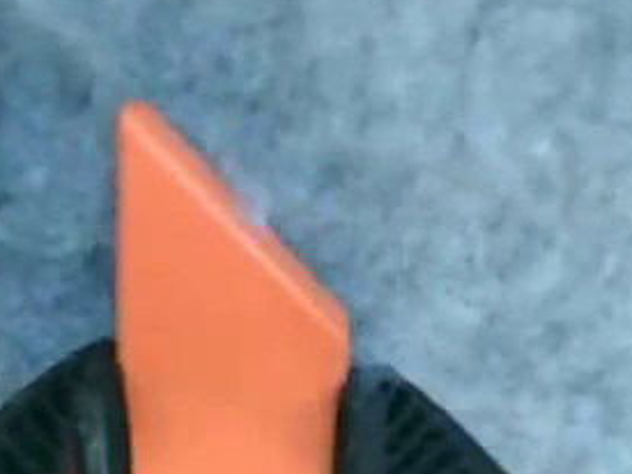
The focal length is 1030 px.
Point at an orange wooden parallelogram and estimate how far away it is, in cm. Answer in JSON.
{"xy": [235, 343], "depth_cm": 11.1}
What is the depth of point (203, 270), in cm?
10.8
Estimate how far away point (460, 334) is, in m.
0.12
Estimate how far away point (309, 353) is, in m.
0.11
